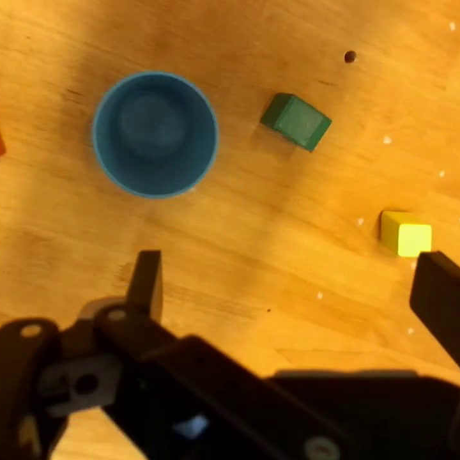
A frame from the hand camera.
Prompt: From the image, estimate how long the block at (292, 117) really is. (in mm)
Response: It comes to about 51 mm.

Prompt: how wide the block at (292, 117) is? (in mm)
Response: The block at (292, 117): about 30 mm.

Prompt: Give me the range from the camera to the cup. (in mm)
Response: Maybe 393 mm.

